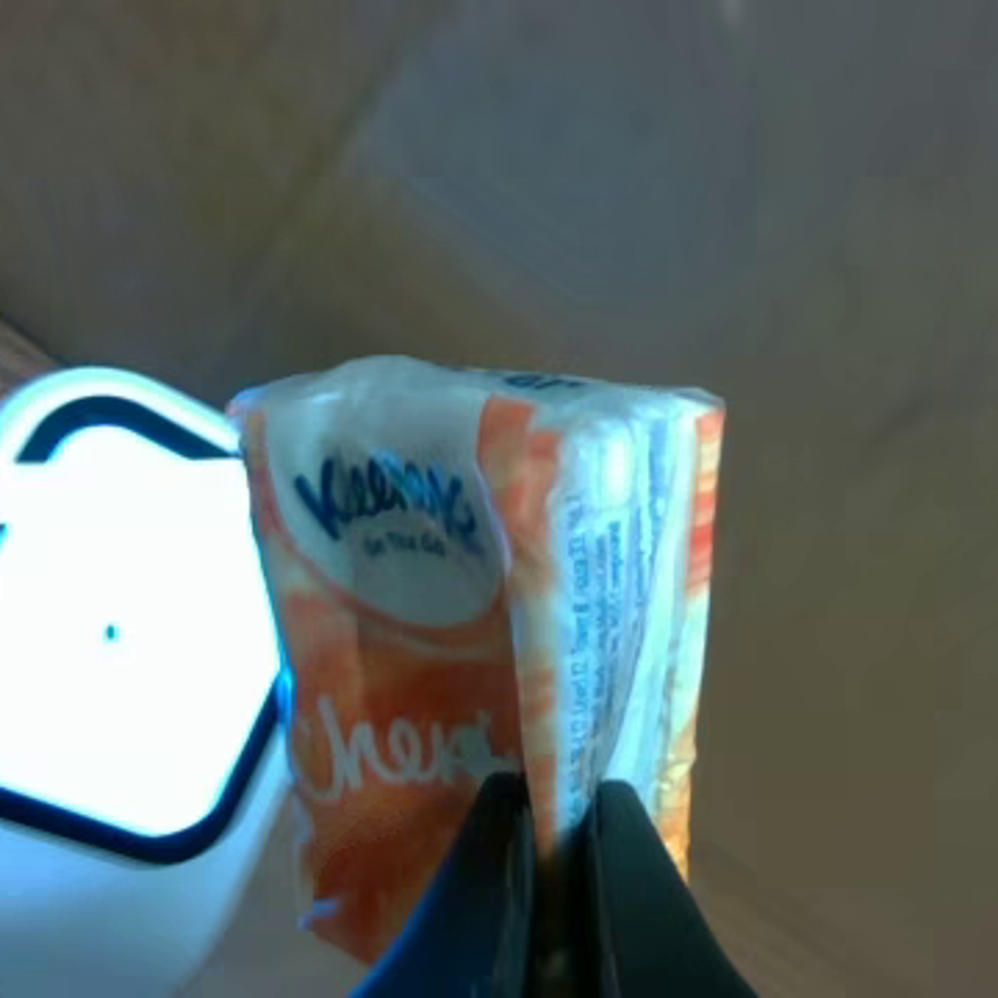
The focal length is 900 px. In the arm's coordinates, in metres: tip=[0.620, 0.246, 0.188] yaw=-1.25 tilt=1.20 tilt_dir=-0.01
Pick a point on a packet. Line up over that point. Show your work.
Packet: pixel (569, 530)
Where the gripper would land: (136, 979)
Offset right in the picture ≈ -0.018 m, after correcting for the viewing angle (in raw pixels, the point is right of the landing spot)
Offset up in the picture ≈ 0.019 m
Picture right, in the arm's axes = (cos(yaw), sin(yaw)) = (cos(-1.25), sin(-1.25)) = (0.315, -0.949)
Picture up, in the arm's axes = (-sin(yaw), cos(yaw)) = (0.949, 0.315)
Move = offset right * picture right + offset up * picture up = -0.018 * (0.315, -0.949) + 0.019 * (0.949, 0.315) = (0.012, 0.023) m
Target = tip + move = (0.620, 0.246) + (0.012, 0.023) = (0.632, 0.269) m
Distance to move = sqrt(0.012^2 + 0.023^2) = 0.026 m
Lined up to begin with (within 0.02 m)? 0.026 >= 0.02, so no
